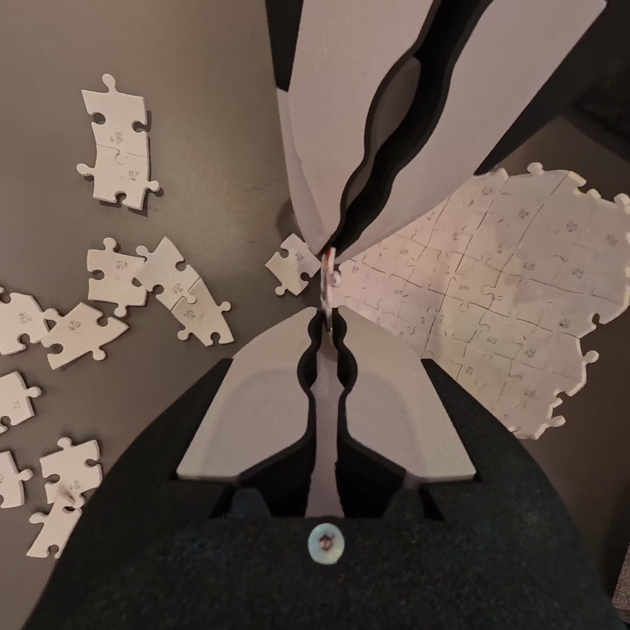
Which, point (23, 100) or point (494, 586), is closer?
point (494, 586)

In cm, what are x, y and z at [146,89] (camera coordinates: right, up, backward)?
(-9.1, 12.2, -17.8)

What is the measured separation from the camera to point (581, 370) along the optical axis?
13.3 cm

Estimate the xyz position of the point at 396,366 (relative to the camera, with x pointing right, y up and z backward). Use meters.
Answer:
(0.025, -0.016, -0.090)

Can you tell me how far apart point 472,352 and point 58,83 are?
10.50 inches

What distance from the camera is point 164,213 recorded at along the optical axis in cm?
18.0

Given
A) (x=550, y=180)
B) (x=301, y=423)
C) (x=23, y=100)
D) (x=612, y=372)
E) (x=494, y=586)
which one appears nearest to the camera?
(x=494, y=586)

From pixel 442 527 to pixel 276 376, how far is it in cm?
5.5

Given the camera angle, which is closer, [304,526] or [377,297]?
[304,526]

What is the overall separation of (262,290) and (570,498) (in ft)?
1.010

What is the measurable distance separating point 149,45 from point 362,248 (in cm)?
17.2

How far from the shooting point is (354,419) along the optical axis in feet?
0.240

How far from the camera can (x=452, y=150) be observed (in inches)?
3.43

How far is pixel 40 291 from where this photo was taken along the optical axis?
170 millimetres

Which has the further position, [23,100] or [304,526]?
[23,100]

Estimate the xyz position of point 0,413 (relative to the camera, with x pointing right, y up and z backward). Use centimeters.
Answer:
(-16.3, -5.2, -16.5)

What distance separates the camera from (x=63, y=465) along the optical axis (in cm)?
17.0

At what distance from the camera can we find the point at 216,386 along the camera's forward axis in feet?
0.280

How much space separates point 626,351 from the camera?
0.247m

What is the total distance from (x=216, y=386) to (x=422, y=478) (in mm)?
57

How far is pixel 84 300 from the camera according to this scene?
0.569 feet

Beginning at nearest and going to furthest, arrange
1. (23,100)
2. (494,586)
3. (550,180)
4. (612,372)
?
(494,586)
(550,180)
(23,100)
(612,372)

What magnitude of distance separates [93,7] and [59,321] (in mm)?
163
